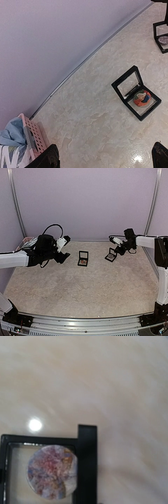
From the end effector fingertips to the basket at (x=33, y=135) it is three hundred eighteen millimetres.
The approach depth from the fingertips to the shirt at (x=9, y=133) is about one hundred sixty-three millimetres.
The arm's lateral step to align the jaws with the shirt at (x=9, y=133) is three hundred seven millimetres to the left.
